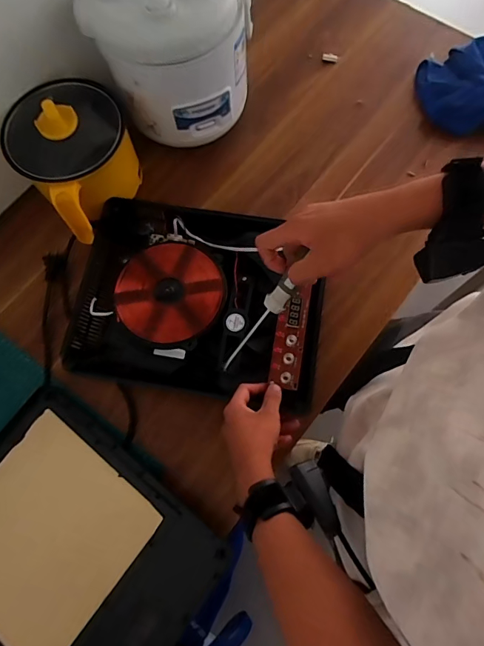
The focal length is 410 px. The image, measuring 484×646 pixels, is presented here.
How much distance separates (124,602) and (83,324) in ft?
1.21

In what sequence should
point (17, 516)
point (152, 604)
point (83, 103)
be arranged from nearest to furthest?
point (152, 604), point (17, 516), point (83, 103)

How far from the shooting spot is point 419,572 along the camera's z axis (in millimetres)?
255

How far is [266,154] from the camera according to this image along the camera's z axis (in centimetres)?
70.4

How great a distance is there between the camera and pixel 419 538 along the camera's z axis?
267 millimetres

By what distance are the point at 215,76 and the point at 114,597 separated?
2.294ft

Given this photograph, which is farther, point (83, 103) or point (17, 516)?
point (83, 103)

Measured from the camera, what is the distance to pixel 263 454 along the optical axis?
0.45m

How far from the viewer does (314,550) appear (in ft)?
1.16

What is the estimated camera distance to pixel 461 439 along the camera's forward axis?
259 mm

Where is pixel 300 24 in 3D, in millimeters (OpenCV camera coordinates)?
(118, -599, 830)

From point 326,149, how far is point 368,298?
0.883 ft

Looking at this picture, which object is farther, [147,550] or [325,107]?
[325,107]

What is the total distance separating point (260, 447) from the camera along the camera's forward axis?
457mm

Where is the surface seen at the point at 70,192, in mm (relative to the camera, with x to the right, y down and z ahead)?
(-237, -181, 572)

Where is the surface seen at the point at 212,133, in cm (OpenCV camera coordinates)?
(-5.0, -31.5, 68.8)

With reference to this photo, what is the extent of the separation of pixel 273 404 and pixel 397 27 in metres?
0.76

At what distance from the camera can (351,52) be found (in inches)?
29.98

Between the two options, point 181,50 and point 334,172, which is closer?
point 181,50

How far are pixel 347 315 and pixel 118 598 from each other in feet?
1.57

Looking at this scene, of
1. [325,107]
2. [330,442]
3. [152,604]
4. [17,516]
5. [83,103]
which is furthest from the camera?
[330,442]

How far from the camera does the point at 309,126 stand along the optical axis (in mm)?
715

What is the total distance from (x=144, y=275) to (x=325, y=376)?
297mm
